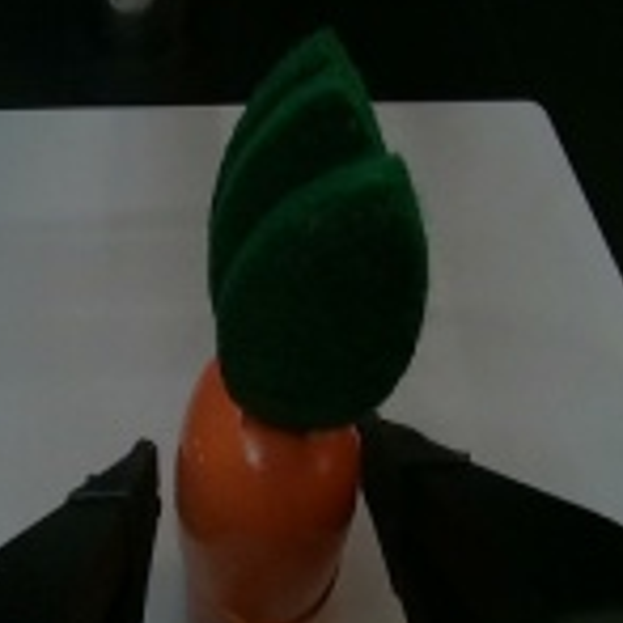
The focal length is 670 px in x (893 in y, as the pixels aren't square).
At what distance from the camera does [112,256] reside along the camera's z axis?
23.9 centimetres

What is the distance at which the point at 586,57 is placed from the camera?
34.6 cm

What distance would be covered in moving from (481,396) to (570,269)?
0.213 ft

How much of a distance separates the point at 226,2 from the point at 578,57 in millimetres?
175

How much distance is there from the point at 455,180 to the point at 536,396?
82 mm

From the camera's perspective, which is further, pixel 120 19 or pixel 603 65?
pixel 603 65

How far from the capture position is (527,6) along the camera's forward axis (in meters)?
0.363

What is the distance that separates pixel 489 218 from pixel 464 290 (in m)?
0.034

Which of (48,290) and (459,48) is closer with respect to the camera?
(48,290)

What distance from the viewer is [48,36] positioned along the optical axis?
11.93 inches

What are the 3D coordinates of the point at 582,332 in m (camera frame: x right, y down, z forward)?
(0.098, 0.006, 0.251)

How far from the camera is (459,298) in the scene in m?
0.251

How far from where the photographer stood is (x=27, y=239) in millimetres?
238

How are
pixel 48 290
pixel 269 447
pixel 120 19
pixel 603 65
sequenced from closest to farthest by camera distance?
1. pixel 269 447
2. pixel 48 290
3. pixel 120 19
4. pixel 603 65

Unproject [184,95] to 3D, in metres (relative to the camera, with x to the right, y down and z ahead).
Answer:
(-0.056, -0.071, 0.292)

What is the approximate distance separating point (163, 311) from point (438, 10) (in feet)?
0.666

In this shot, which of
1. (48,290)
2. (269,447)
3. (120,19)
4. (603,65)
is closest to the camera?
(269,447)

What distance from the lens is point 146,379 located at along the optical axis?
0.215 m

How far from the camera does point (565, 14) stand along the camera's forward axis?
363 mm

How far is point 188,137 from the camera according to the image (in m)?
0.276

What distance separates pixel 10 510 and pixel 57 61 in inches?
6.72

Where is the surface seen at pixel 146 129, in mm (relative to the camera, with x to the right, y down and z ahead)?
(-69, -57, 275)

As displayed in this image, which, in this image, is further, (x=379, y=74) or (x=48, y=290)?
(x=379, y=74)
